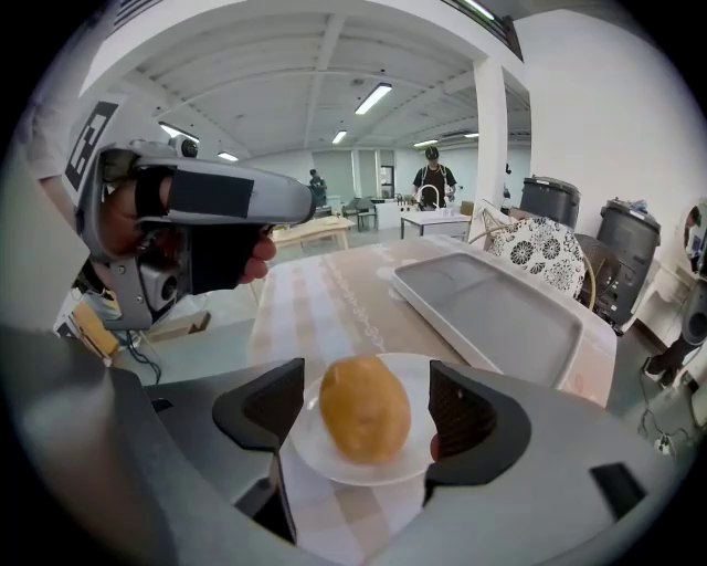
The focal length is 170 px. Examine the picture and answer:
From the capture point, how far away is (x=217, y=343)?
1.343m

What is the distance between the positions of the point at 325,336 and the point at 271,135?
16.349 ft

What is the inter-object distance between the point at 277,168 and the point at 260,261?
6.089 m

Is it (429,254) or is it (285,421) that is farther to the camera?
(429,254)

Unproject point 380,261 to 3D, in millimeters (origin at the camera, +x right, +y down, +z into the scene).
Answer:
(58, -53, 428)

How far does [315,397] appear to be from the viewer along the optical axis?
143 millimetres

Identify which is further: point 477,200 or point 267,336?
point 477,200

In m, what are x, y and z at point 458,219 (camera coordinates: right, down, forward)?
(1.088, -0.676, 1.589)

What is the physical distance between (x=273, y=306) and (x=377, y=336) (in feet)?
0.660

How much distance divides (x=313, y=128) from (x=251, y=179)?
494.2 cm

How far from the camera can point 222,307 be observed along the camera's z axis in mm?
1824

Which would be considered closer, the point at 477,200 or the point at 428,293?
the point at 428,293

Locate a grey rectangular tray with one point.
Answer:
(486, 310)

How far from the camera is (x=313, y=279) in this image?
0.372 m

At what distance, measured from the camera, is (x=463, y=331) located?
0.204m

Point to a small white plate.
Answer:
[312,444]

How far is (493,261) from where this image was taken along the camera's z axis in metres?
0.378

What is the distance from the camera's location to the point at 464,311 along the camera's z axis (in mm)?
233

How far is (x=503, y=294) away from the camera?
25.0 centimetres
